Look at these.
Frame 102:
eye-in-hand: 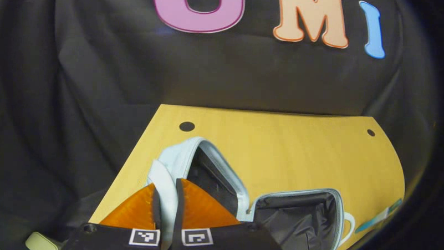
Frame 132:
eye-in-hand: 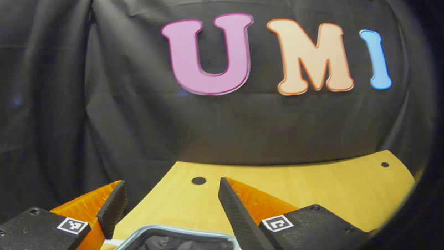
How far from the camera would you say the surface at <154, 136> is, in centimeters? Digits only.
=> 69.2
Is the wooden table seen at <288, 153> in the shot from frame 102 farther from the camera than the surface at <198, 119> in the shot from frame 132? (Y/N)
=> N
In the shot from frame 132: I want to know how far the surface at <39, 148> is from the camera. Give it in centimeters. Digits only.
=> 38.3
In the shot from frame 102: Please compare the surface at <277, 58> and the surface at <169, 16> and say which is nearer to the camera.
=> surface at <169, 16>
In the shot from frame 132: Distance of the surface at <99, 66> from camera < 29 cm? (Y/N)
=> N
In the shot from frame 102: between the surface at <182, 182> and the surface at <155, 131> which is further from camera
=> surface at <155, 131>
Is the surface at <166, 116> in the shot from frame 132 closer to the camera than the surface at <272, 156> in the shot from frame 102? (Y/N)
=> N
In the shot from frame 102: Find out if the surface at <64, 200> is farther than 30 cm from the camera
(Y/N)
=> Y
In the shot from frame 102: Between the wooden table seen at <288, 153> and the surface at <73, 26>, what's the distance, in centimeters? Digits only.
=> 91.2
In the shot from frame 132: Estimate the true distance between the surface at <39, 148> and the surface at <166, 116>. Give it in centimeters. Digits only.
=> 53.6
